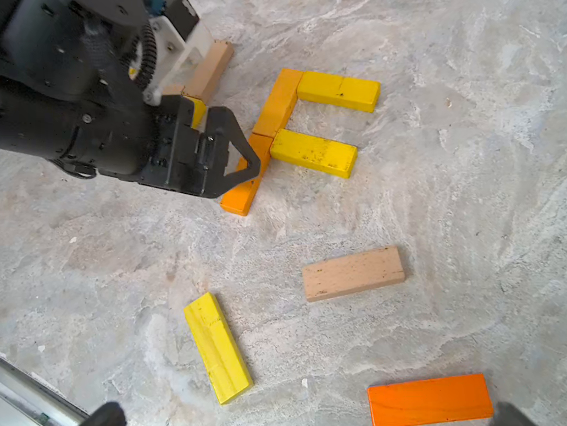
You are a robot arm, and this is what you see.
Are the gripper fingertips closer than 390 mm to the bright-orange bar at (439, 399)? Return a boolean.
True

sideways and vertical correction to aim the gripper at the yellow bar at (348, 92)? Use millimeters.
48 right, 12 up

How far does the hand have to reach forward to get level with the yellow bar at (348, 92)? Use millimeters. Number only.
356

Looking at this frame, should the TCP go left to align with the yellow block at (227, 372)? Return a boolean.
True

